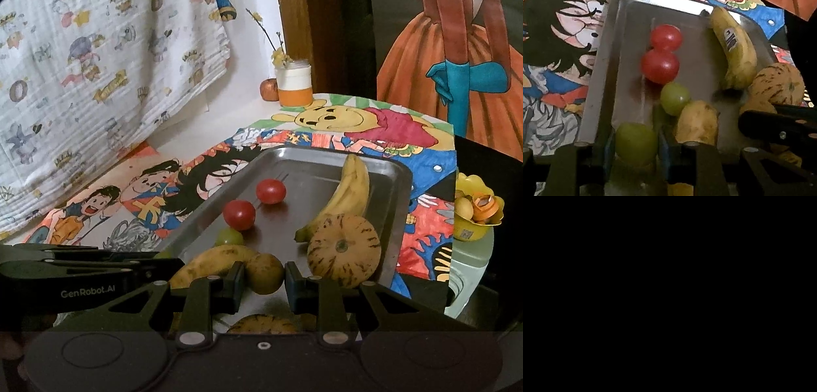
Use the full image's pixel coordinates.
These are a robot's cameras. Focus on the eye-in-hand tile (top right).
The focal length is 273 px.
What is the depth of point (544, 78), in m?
0.203
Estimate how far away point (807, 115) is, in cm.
17.0
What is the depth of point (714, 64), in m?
0.284
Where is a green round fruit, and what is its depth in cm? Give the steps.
Pixel: (636, 143)
Edges: (635, 168), (637, 123)
Span in the image = sqrt((637 - 635)**2 + (168 - 123)**2) = 45 px
True span ~ 2.6 cm
Depth = focal length * true span / span in the image = 273 * 2.6 / 45 = 15.8 cm
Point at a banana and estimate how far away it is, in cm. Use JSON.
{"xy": [736, 47], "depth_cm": 26.7}
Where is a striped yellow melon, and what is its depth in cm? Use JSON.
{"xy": [778, 86], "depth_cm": 20.6}
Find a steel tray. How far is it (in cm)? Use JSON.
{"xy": [630, 18], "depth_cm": 30.3}
